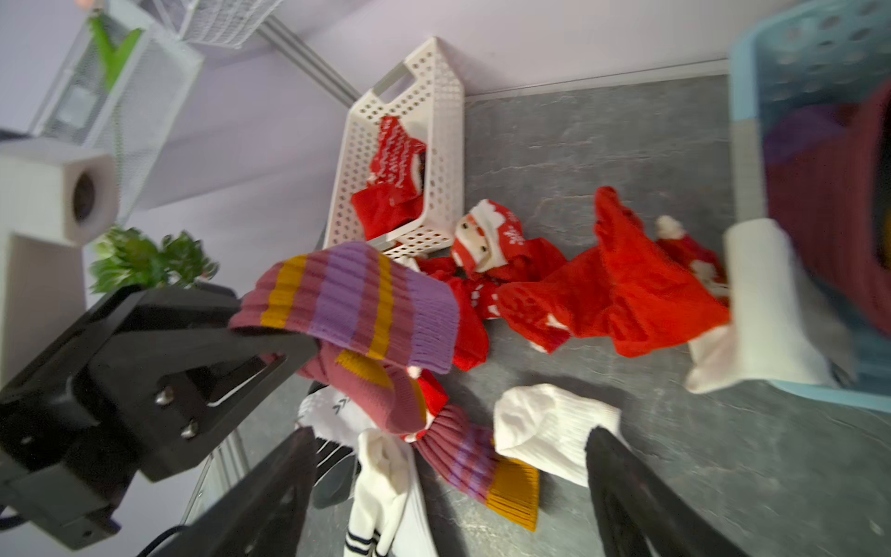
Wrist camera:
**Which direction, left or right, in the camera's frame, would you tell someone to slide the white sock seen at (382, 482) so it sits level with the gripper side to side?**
Right

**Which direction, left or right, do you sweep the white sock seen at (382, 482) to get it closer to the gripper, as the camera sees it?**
Right

